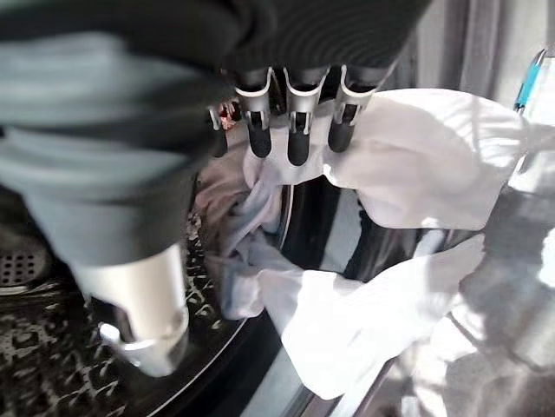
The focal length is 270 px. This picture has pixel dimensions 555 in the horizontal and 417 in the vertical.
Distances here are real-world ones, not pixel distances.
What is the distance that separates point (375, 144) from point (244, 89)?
11.0cm

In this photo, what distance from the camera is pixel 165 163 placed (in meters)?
0.062

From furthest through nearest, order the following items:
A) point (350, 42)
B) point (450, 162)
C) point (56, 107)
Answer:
point (450, 162) > point (350, 42) > point (56, 107)

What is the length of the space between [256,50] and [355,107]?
80 mm

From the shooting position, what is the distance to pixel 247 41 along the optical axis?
0.064 m

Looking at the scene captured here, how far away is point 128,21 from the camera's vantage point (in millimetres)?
43

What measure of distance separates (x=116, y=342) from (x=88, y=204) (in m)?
0.052

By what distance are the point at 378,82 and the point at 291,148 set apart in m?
0.071

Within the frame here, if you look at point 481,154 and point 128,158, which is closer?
point 128,158

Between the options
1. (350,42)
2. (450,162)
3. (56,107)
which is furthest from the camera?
(450,162)

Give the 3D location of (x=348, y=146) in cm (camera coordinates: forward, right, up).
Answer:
(17.9, 5.5, 4.9)

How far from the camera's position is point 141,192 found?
0.064 meters

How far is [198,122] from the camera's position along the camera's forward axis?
0.062 meters

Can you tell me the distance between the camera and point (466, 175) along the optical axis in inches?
8.51

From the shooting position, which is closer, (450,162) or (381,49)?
(381,49)

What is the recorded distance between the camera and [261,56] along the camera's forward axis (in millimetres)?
69

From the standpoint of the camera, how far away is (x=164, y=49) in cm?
4.8

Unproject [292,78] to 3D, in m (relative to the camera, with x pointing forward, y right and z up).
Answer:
(0.123, 0.013, 0.064)

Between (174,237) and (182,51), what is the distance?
4.7 centimetres

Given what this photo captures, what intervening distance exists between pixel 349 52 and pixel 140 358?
11.4cm

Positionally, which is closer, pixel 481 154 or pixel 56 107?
pixel 56 107

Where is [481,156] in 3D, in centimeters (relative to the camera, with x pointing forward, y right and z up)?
(21.3, 16.9, 5.0)

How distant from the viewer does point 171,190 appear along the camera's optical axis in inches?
2.69
